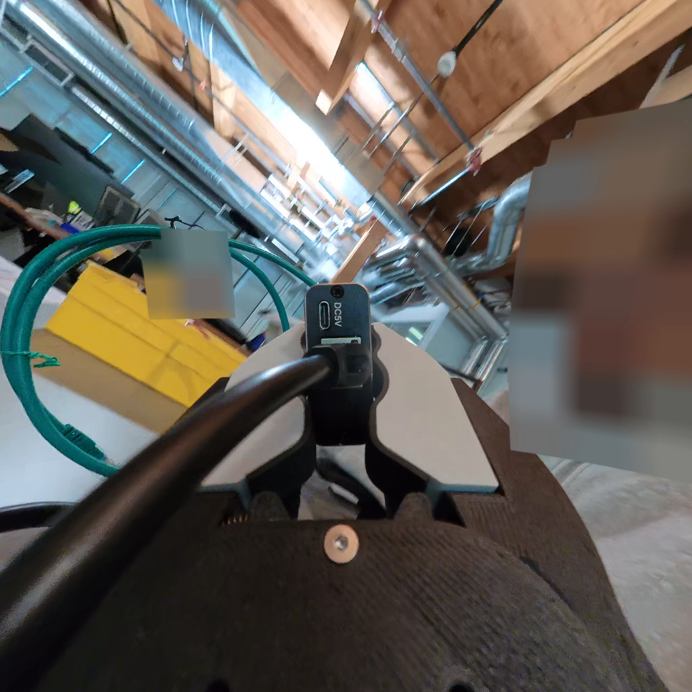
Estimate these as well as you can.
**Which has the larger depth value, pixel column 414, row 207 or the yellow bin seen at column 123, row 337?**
Pixel column 414, row 207 is deeper.

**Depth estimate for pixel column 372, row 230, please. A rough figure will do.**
Roughly 11 ft from the viewpoint.

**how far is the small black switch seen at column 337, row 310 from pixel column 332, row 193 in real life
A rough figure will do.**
The distance is about 11 ft.

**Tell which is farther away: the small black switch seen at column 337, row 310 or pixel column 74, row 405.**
pixel column 74, row 405

